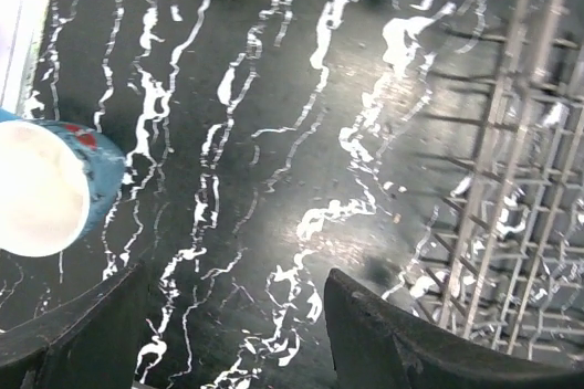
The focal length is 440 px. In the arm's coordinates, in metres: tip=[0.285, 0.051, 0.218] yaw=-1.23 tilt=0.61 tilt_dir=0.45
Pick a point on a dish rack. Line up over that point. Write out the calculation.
Dish rack: at (517, 290)
Where the gripper would land: (258, 172)
Error right in the image: about 0.211 m
Error up in the image: about -0.092 m
Image right, in the arm's axes = (cos(yaw), sin(yaw)) = (cos(-1.23), sin(-1.23)) = (0.334, -0.942)
Image up, in the arm's axes = (-sin(yaw), cos(yaw)) = (0.942, 0.334)
Move = error right * image right + error up * image up = 0.211 * (0.334, -0.942) + (-0.092) * (0.942, 0.334) = (-0.016, -0.229) m
Goal = tip + move = (0.285, 0.051) + (-0.016, -0.229) = (0.269, -0.178) m
Distance to move = sqrt((-0.016)^2 + (-0.229)^2) = 0.230 m
Lined up before the move (within 0.02 m)? 0.230 >= 0.02, so no
